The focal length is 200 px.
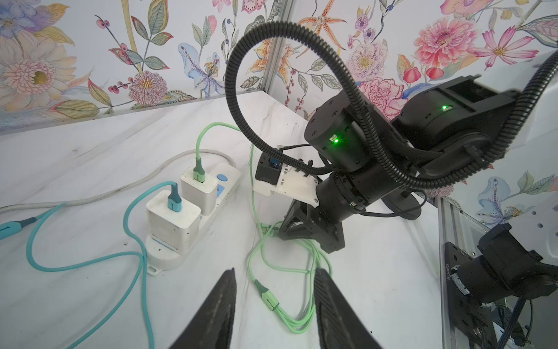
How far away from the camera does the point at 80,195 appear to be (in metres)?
0.285

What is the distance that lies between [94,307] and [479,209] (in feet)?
2.919

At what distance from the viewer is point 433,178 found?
176 mm

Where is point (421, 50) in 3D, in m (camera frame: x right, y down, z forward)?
(0.401, -0.309, 0.541)

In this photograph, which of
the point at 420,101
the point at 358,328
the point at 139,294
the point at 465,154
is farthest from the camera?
the point at 139,294

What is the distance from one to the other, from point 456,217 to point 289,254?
1.830 feet

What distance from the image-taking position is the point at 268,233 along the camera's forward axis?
33.8 cm

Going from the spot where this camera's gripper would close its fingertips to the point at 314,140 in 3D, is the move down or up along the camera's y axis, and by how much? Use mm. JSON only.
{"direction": "up", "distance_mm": 77}

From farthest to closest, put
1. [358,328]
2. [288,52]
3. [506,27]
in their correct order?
[288,52], [506,27], [358,328]

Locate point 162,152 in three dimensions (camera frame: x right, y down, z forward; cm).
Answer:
(-22.7, -3.2, 39.1)

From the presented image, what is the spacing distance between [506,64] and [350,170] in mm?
590

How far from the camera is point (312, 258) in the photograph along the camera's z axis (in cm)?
33.2

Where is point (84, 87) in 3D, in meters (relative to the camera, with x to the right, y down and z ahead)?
(-0.379, -0.152, 0.387)

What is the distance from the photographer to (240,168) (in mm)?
430

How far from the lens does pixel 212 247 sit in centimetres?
29.3

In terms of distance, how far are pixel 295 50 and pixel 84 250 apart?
30.81 inches

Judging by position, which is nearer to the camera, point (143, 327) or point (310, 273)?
point (143, 327)

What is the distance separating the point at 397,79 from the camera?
1.954 ft

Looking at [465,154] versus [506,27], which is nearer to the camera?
[465,154]

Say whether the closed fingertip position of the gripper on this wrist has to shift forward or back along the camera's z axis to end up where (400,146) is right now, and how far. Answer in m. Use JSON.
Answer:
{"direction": "forward", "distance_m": 0.083}

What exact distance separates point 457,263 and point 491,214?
11.62 inches

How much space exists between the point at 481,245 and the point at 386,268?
169 mm

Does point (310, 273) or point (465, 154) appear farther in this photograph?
point (310, 273)

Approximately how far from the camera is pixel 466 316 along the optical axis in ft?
1.110

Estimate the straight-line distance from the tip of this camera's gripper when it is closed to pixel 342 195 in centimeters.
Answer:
15.6

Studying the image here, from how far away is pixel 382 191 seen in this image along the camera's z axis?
20.8 cm

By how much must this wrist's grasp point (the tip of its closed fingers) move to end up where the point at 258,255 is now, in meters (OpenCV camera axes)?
(-0.029, 0.075, 0.212)
